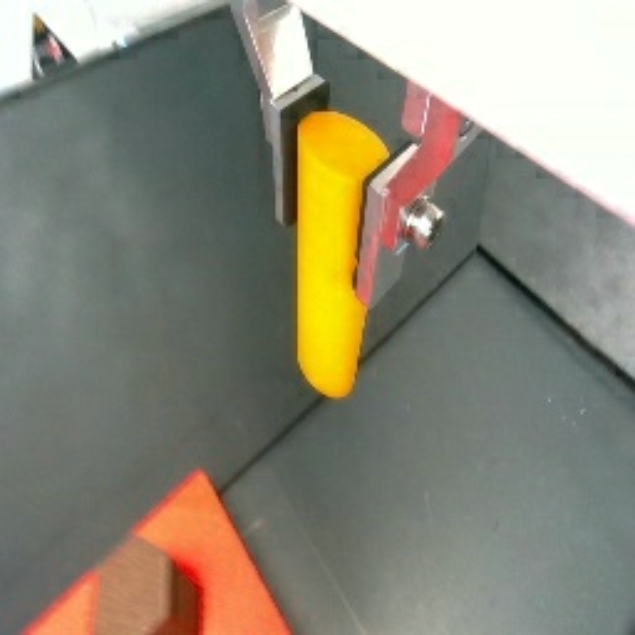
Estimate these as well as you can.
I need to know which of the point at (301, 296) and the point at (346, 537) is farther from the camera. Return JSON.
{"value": "point at (346, 537)"}
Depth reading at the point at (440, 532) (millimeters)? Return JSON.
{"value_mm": 256}
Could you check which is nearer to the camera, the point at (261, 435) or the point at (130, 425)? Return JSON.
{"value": "point at (130, 425)"}
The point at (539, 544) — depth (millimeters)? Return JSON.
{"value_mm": 252}
